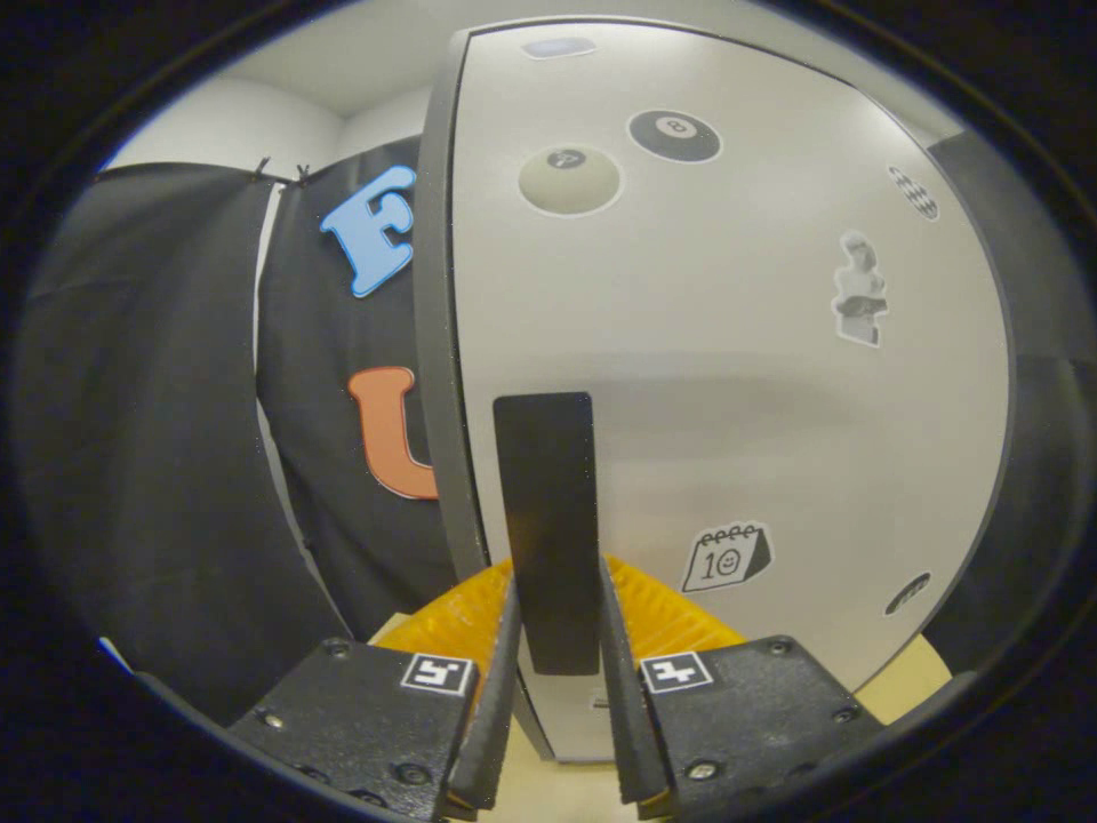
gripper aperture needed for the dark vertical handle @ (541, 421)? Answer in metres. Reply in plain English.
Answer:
To grasp the dark vertical handle @ (541, 421), the gripper must open about 0.028 metres.
